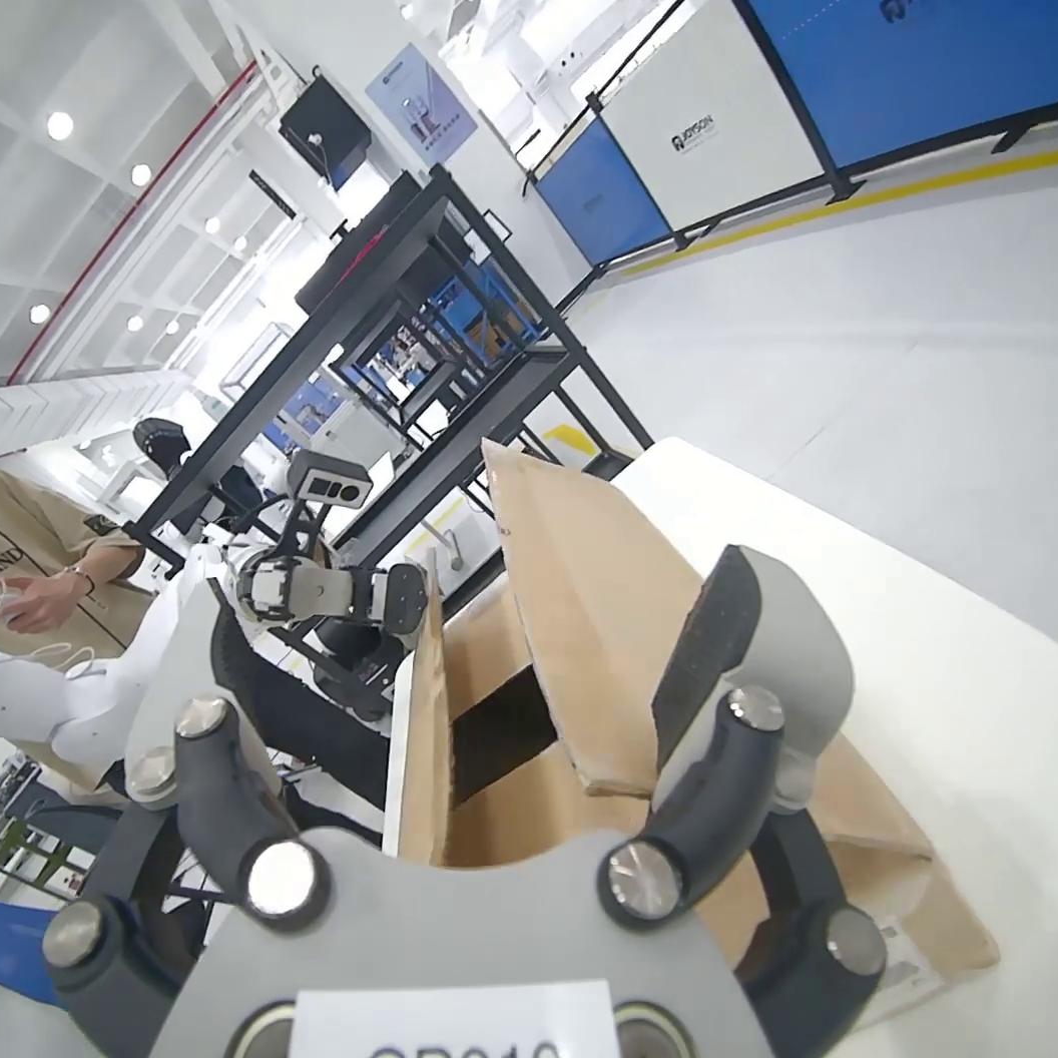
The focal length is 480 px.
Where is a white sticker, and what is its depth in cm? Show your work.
Location: (521, 1019)
Edges: (295, 1019), (613, 1019)
Apparent size = 613 - 295 = 318 px
Actual size ≈ 3.2 cm
Depth = focal length * actual size / apparent size = 480 * 3.2 / 318 = 4.8 cm
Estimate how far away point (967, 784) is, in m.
0.24
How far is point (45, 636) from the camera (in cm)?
75.5
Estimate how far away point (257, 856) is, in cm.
6.0
